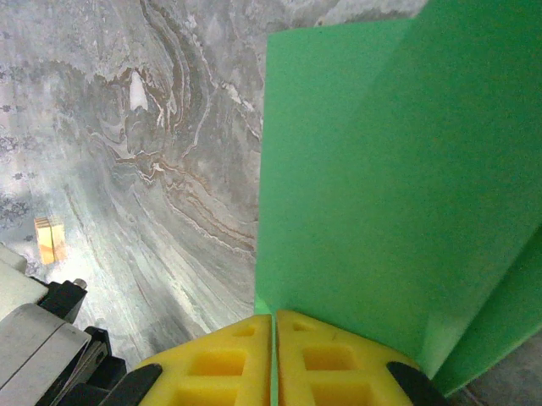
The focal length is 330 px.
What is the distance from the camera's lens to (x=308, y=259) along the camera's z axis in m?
0.083

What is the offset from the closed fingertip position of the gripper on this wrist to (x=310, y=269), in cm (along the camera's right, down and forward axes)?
(0.9, -1.9, -1.0)

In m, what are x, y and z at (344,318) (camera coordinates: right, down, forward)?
(0.017, 0.027, 0.077)

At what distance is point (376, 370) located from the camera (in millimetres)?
61

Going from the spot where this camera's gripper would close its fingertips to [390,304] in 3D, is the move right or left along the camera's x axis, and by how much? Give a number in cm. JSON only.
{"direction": "right", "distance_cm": 2.3}

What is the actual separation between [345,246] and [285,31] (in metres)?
0.053

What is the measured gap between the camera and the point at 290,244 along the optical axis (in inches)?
3.44

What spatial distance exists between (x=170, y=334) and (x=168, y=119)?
0.362ft

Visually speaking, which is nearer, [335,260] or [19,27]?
[335,260]

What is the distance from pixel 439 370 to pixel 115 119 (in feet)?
0.611

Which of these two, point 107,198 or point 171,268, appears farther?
point 107,198

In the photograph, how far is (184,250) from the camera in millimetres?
143

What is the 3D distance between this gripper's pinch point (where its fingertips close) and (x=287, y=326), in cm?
1.4

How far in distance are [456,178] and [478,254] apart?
0.013 metres

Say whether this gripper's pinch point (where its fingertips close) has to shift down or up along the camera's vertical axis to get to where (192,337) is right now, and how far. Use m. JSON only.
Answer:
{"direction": "down", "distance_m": 0.026}

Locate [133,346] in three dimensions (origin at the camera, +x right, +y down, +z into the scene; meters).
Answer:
(-0.098, 0.101, 0.231)

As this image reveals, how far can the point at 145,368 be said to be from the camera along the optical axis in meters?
0.064

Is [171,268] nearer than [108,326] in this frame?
Yes

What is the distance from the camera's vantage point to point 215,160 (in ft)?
0.370

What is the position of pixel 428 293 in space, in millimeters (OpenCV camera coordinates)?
(29, 17, 61)

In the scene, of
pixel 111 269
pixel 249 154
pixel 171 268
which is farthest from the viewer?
pixel 111 269

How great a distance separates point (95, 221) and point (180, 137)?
167 mm

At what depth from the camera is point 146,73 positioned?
5.63 inches

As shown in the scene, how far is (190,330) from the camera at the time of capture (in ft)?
0.498

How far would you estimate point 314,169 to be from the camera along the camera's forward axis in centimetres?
7.7

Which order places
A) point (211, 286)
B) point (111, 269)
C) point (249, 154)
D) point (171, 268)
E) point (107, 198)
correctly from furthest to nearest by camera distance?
point (111, 269), point (107, 198), point (171, 268), point (211, 286), point (249, 154)

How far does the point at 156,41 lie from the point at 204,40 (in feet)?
0.123
